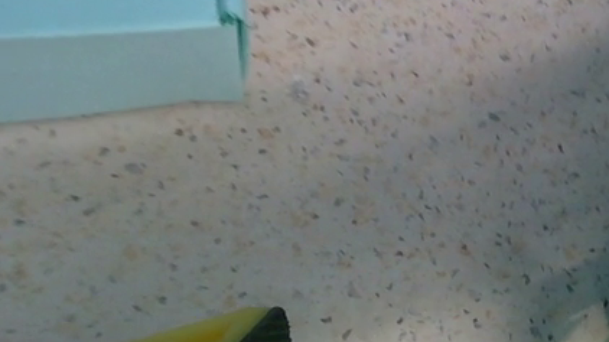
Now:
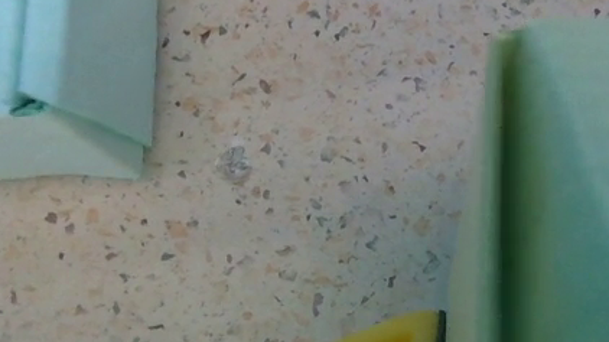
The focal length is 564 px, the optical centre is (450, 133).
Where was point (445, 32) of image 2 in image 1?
[418, 5]
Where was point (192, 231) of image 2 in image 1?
[276, 134]
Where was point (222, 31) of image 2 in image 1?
[276, 8]
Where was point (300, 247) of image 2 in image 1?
[349, 139]
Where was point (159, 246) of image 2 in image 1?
[256, 145]
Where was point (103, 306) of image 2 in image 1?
[224, 186]
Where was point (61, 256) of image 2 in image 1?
[189, 156]
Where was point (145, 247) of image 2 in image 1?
[246, 146]
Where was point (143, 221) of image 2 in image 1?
[242, 130]
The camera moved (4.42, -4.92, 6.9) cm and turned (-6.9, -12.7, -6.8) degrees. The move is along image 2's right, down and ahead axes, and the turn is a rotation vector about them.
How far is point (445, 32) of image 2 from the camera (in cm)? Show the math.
Same point in image 1: (418, 5)
Lens distortion: small
Without the rotation = (418, 5) rotated by (6.9, 12.7, 6.8) degrees = (565, -67)
Parallax in x = 565 - 445 = 120 px
Pixels from centre = 565 - 450 = 115 px
Depth = (focal length * move right - pixels from centre * move ahead) / parallax = (564 * 4.42 - 115 * 6.9) / 120 = (2492.88 - 793.5) / 120 = 1699.38 / 120 = 14.2 cm
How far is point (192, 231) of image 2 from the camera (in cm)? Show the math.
Same point in image 1: (276, 134)
Lens distortion: small
Without the rotation = (276, 134) rotated by (6.9, 12.7, 6.8) degrees = (410, 54)
Parallax in x = 410 - 192 = 218 px
Pixels from centre = 410 - 450 = -40 px
Depth = (focal length * move right - pixels from centre * move ahead) / parallax = (564 * 4.42 - (-40) * 6.9) / 218 = (2492.88 - (-276)) / 218 = 2768.88 / 218 = 12.7 cm
